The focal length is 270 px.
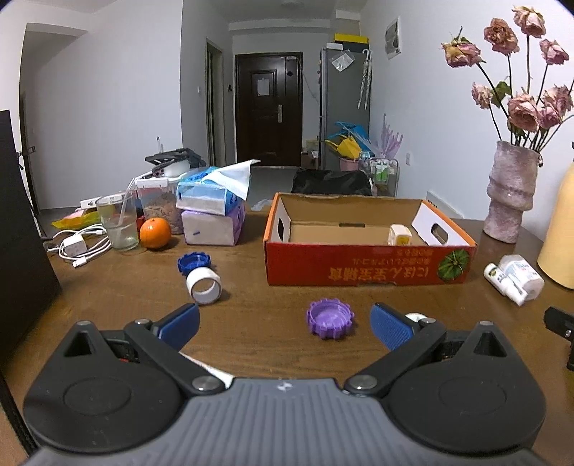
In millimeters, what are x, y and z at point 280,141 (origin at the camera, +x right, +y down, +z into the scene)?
(-107, -1743, 4571)

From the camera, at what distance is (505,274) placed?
340 mm

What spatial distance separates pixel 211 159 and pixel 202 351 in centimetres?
362.2

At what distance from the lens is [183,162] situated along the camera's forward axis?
51.1cm

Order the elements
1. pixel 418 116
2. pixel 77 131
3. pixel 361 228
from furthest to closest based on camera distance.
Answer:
pixel 77 131 > pixel 418 116 > pixel 361 228

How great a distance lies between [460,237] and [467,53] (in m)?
0.321

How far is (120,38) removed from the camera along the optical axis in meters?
1.897

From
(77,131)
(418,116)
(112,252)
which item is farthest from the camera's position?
(77,131)

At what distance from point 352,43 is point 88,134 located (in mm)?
3281

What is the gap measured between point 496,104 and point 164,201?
73.2cm

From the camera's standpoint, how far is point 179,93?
7.411ft

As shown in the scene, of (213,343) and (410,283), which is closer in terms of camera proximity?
(213,343)

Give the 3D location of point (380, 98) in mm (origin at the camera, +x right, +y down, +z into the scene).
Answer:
(943, -1398, 2291)

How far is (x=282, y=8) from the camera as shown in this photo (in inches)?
115.71

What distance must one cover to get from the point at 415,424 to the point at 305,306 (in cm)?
30.9

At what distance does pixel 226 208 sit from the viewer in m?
0.464

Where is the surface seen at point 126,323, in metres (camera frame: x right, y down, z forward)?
(-0.212, 0.112, 0.300)

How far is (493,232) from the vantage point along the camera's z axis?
1.726ft

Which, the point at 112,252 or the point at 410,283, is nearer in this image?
the point at 410,283

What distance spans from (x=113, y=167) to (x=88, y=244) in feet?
8.912

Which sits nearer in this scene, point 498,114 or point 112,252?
point 112,252

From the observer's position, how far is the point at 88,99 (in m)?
2.183

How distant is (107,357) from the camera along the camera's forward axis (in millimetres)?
63
